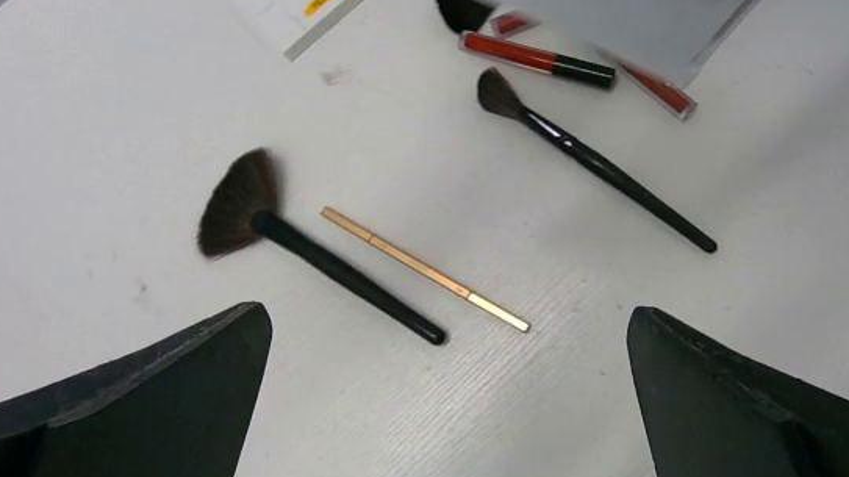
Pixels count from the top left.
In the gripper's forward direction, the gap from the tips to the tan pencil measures 7.2 in.
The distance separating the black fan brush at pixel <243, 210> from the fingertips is 11.3 in.
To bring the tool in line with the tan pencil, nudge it left.
